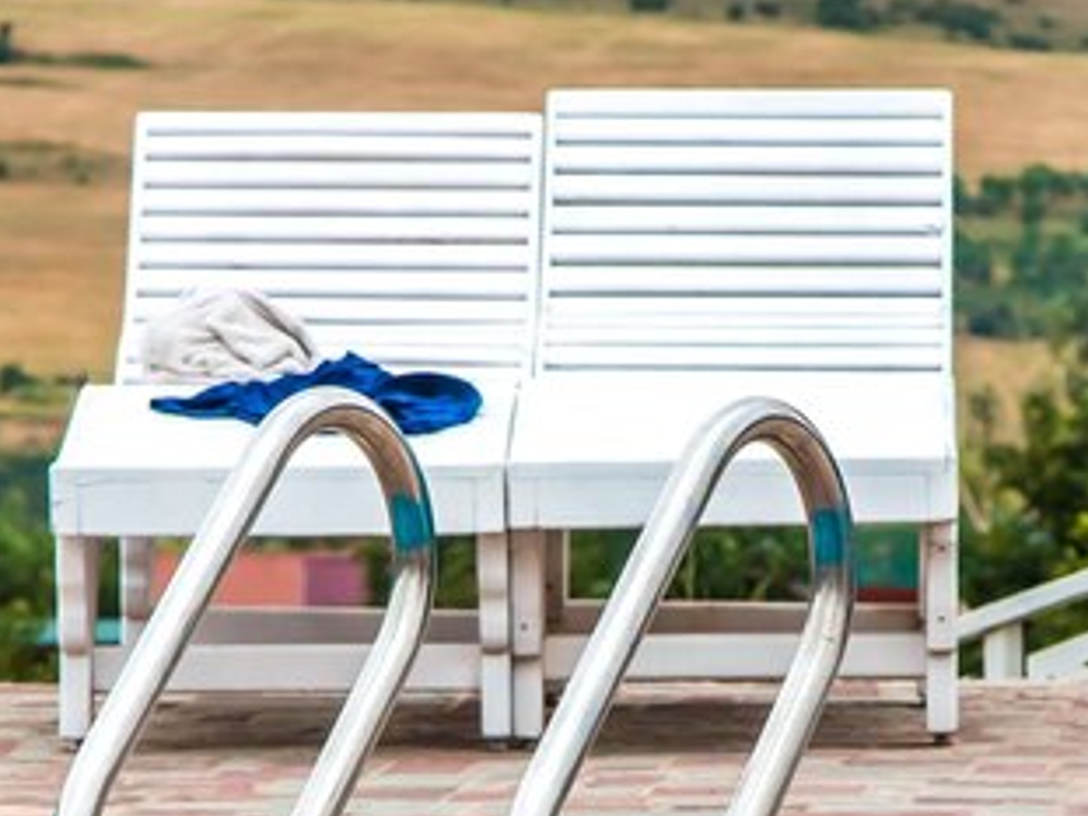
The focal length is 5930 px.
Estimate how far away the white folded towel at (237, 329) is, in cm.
1197.2
